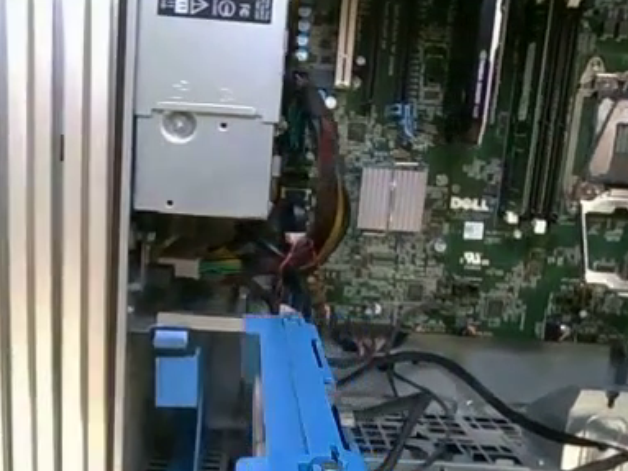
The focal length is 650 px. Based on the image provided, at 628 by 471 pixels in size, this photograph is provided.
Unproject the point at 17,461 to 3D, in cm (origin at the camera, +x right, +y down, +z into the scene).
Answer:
(-24.2, 18.4, 49.2)

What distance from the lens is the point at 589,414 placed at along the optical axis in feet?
1.337

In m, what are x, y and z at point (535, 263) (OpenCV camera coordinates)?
(0.158, 0.021, 0.485)

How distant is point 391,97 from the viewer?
1.527 ft

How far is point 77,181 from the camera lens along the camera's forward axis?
483 millimetres

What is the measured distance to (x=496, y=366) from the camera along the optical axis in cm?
50.2

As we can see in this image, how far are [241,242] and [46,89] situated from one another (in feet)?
0.652

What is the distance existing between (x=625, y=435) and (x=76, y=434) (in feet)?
1.298

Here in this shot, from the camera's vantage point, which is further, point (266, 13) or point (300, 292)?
point (300, 292)

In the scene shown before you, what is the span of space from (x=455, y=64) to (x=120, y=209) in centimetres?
24.4

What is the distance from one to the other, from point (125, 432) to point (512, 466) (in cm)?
24.4

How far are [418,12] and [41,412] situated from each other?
40.9cm

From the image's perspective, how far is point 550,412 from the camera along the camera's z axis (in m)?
0.424

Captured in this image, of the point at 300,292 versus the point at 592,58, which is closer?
the point at 300,292

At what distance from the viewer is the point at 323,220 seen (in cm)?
40.3

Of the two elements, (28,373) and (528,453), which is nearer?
(528,453)

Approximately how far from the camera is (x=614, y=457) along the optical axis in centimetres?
38.4

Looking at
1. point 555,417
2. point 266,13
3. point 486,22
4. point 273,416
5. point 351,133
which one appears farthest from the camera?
point 351,133

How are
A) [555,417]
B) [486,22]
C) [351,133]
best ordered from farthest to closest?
[351,133]
[555,417]
[486,22]

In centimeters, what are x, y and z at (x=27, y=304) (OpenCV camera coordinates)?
(-22.4, 5.3, 48.4)

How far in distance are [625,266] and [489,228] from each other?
0.344 feet

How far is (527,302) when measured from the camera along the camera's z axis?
0.488 m

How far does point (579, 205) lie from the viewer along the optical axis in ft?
1.559
